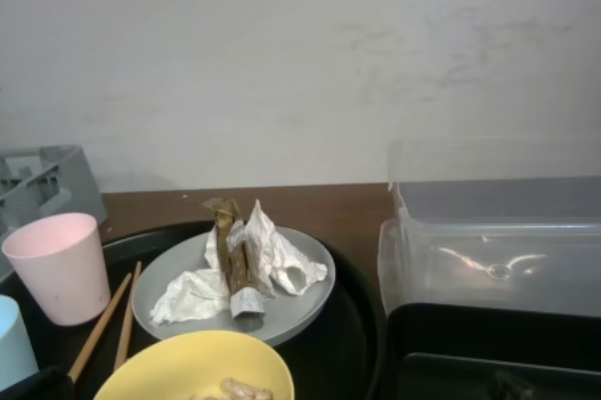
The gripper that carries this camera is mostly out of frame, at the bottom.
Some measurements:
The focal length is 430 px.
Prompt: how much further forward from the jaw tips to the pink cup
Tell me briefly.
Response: Close to 9.3 inches.

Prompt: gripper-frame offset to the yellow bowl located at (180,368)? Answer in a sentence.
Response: The fingertips will meet the yellow bowl located at (180,368) after a gripper-frame move of 2.6 inches to the left, 5.4 inches down and 6.3 inches forward.

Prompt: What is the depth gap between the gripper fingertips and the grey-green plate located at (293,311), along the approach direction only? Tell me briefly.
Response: Around 9.5 inches forward.

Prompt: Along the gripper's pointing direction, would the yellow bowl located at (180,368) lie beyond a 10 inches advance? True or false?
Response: False

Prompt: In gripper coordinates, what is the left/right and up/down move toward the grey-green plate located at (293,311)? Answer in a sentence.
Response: Move the gripper 0.5 inches to the right and 5.8 inches down.

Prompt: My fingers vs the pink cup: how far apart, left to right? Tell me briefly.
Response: Looks like 6.9 inches to the left.

